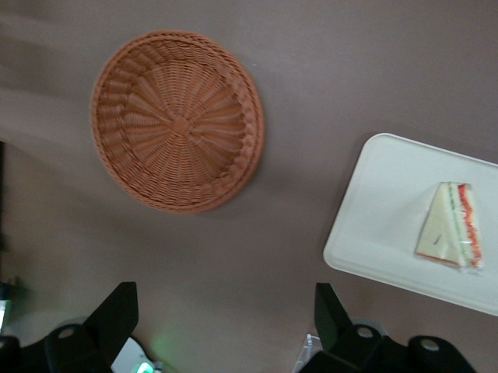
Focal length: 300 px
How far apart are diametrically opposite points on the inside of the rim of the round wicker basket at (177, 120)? 0.276 metres
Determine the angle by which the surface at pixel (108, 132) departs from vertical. 36°
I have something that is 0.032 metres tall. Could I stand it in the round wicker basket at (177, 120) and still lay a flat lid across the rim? Yes
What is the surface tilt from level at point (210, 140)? 2°
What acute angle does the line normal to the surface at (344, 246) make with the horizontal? 89°
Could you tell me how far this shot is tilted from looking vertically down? 16°
